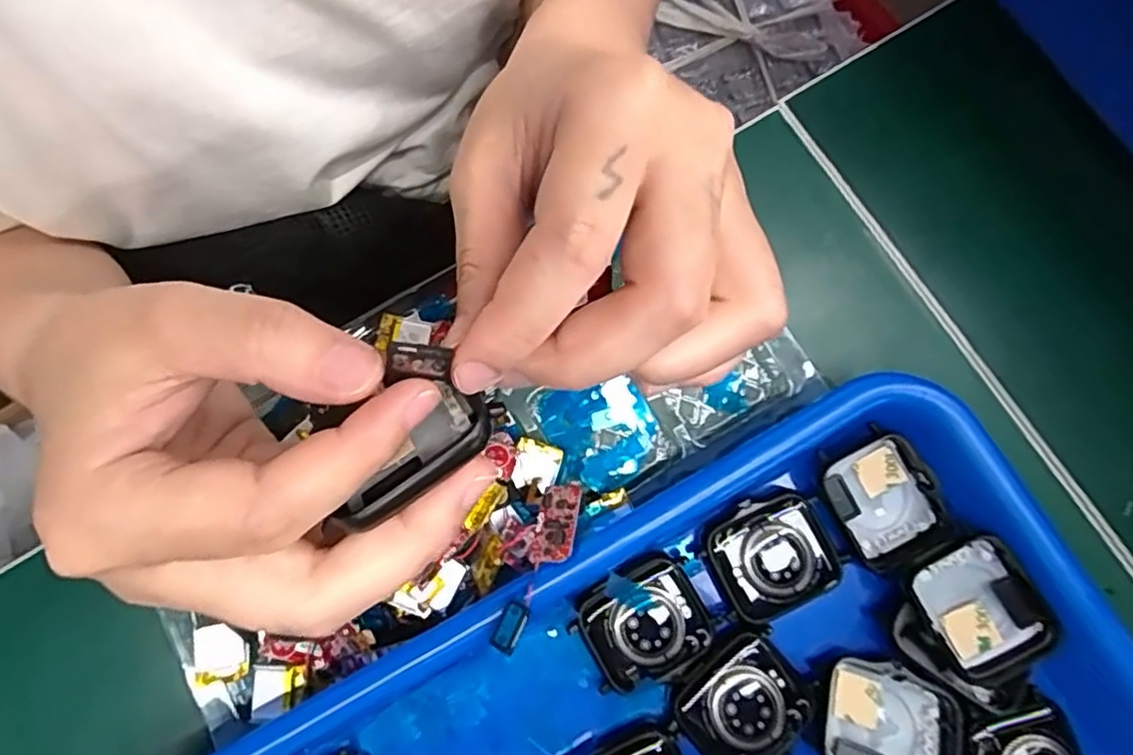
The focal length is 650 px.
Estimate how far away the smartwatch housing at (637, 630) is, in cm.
23.0
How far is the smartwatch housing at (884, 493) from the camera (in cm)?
23.3
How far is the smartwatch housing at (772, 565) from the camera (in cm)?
22.9
